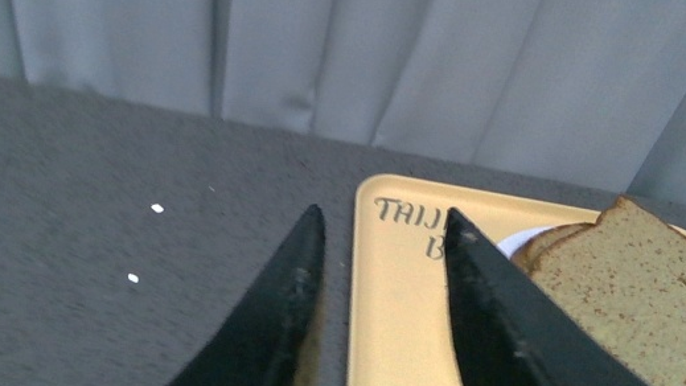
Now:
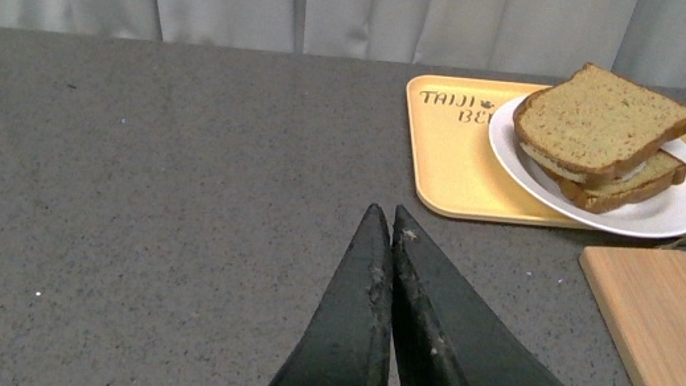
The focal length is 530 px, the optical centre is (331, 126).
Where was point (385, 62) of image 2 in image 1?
[333, 142]
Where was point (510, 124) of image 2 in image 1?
hidden
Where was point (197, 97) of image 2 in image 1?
[42, 184]
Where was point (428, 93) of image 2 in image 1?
[388, 201]
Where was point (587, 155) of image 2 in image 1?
out of view
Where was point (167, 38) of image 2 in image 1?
[31, 78]
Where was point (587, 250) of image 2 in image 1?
out of view
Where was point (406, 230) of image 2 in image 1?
on the gripper
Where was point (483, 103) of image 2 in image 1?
hidden
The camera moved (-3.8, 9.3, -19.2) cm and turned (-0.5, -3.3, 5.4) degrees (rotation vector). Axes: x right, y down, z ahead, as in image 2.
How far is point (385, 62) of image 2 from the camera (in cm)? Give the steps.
In image 1: (333, 142)
Lens distortion: small
Without the rotation = (333, 142) rotated by (0.5, 3.3, -5.4) degrees = (365, 136)
Parallax in y = 136 - 62 = 74 px
Pixels from centre = 136 - 126 = 10 px
Depth = (focal length · move down - pixels from centre · move ahead) / parallax = (530 · 9.3 - 10 · (-19.2)) / 74 = (4929 - (-192)) / 74 = 5121 / 74 = 69.2 cm
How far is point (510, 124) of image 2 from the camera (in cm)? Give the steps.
In image 1: hidden, so can't triangulate
Depth by eye ≈ 54.0 cm
